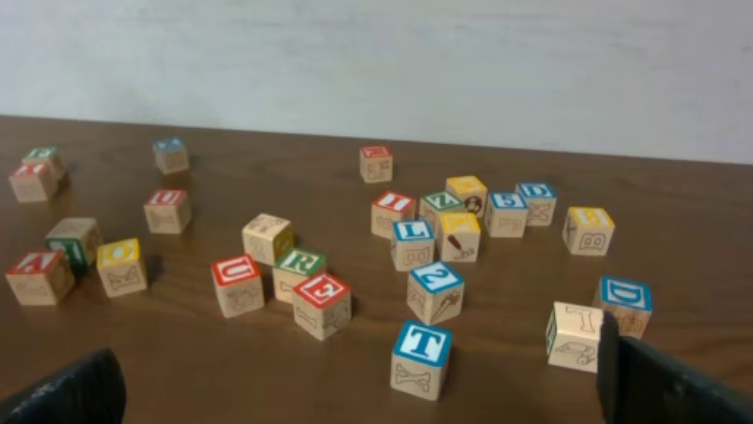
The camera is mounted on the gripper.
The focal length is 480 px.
Q1. To put the yellow-faced cube at (588,223) dead centre, is aiming the camera a bit more to the left the correct fix?
A1. no

Q2. After a quarter turn to the left, which edge would the plain cube at (575,322) be closer to, the top or bottom?
A2. top

